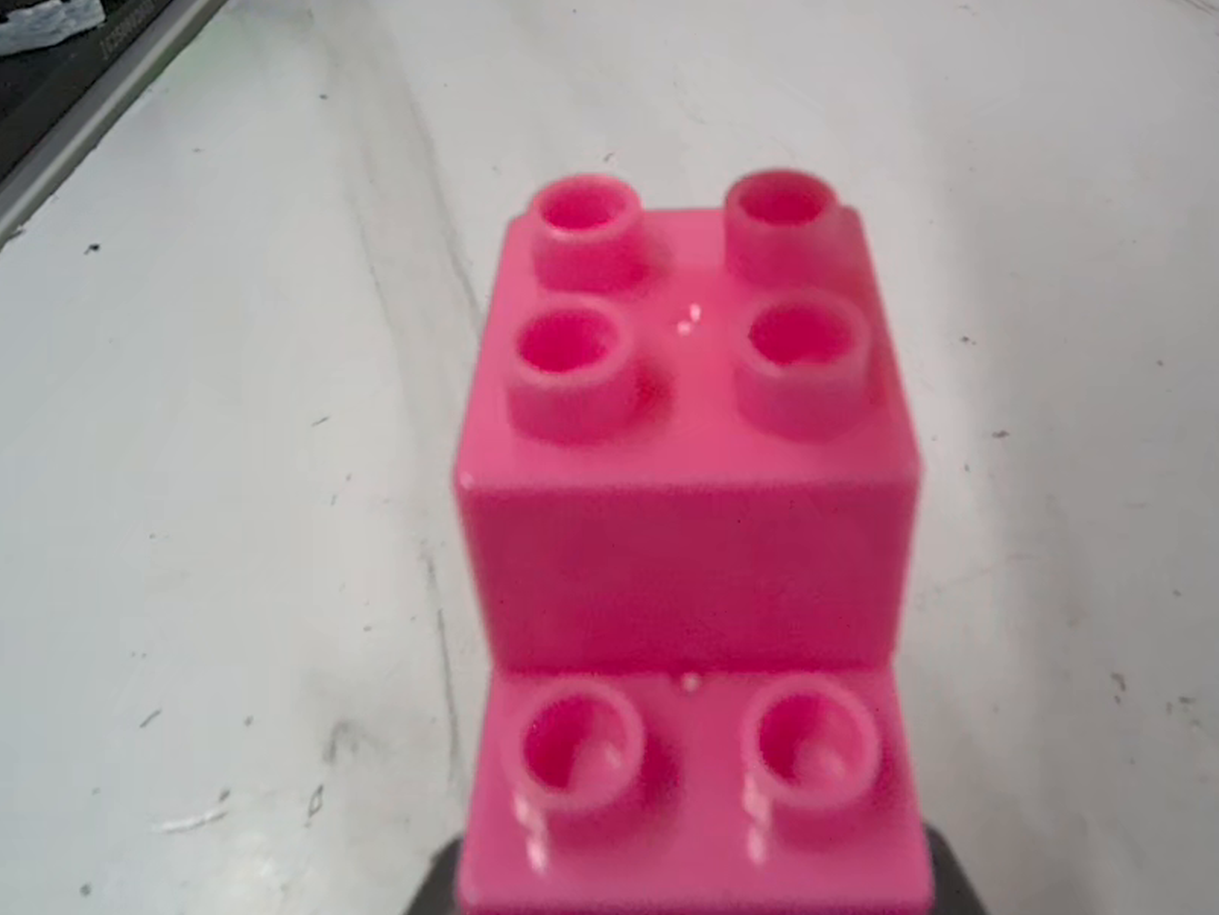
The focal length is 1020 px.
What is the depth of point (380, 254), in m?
0.225
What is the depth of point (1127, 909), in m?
0.122
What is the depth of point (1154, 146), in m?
0.253
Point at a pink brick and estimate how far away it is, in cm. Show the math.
Location: (692, 879)
Endpoints: (462, 848), (924, 848)
Span in pixels = 924 - 462 = 462 px
Actual span ~ 3.1 cm
Distance from the camera = focal length * actual span / span in pixels = 1020 * 3.1 / 462 = 6.8 cm
